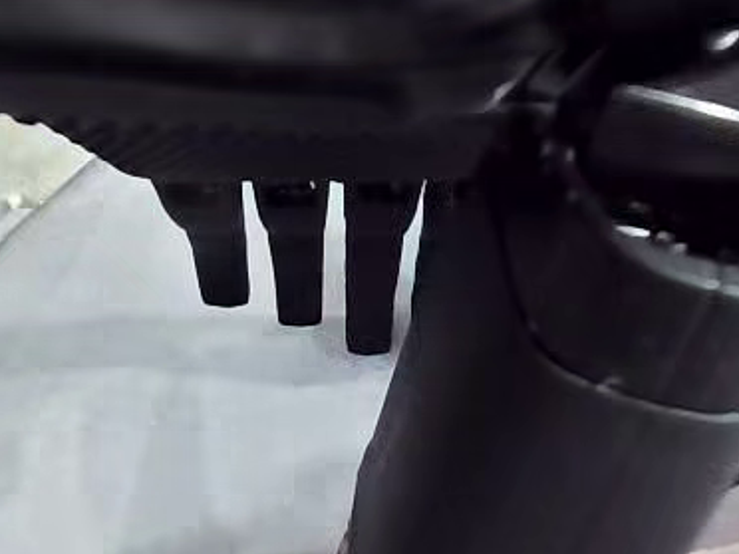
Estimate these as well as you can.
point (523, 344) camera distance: 0.056 m
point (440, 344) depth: 0.066 m
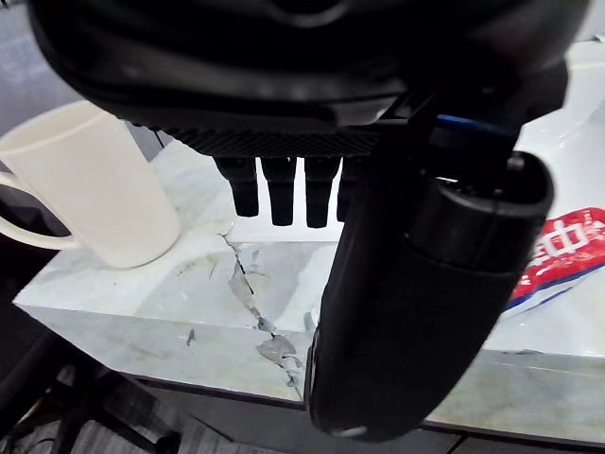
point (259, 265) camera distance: 0.249 m
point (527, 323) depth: 0.171 m
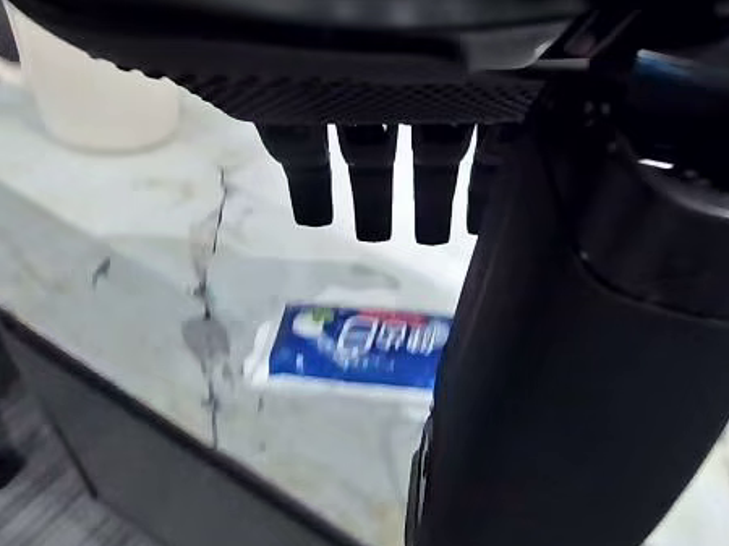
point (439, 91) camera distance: 0.069 m
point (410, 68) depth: 0.060 m
